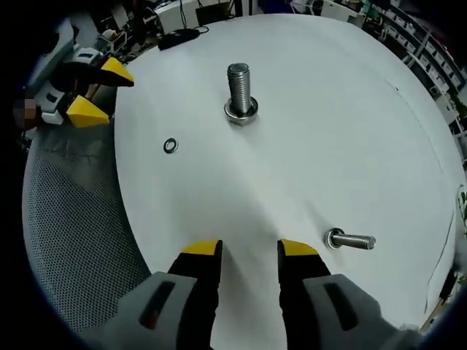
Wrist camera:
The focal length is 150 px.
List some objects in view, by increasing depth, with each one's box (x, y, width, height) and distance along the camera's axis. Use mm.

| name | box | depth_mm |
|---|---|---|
| metal bolt | [325, 228, 51, 22] | 113 |
| small metal ring | [325, 228, 20, 21] | 123 |
| metal bolt | [224, 63, 34, 62] | 146 |
| small metal ring | [163, 138, 16, 16] | 168 |

